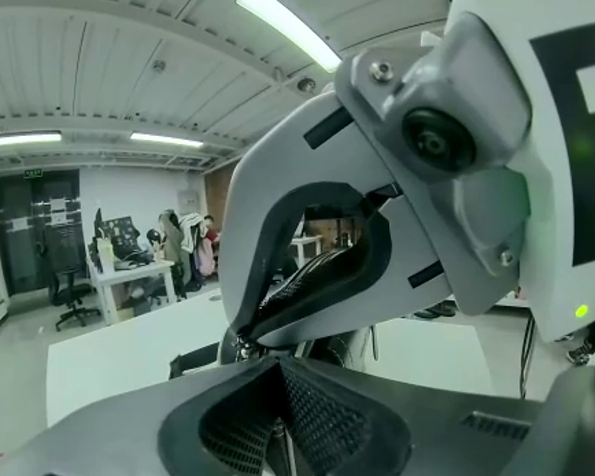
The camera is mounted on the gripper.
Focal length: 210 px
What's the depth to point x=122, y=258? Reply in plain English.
The camera is separated from point x=122, y=258 by 130.5 centimeters.

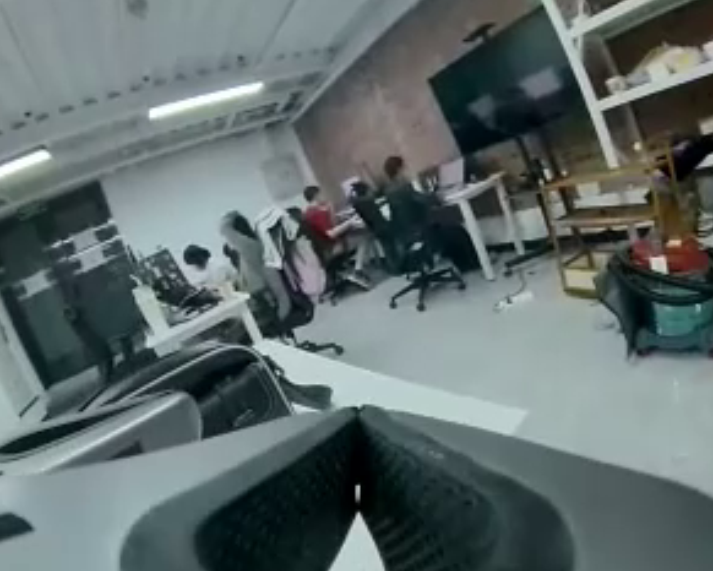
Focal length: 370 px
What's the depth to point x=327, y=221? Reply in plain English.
The camera is separated from point x=327, y=221 by 402.1 centimeters.

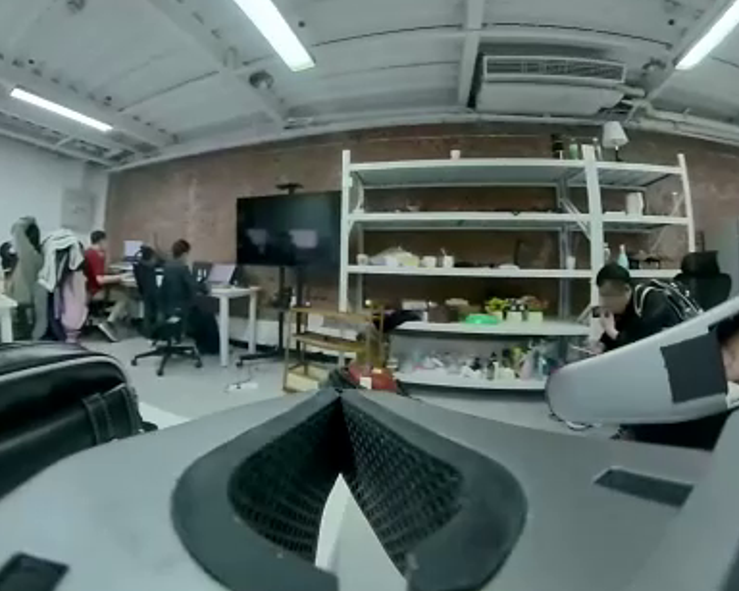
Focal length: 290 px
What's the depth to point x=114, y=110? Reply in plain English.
The camera is separated from point x=114, y=110 by 224.5 centimeters.

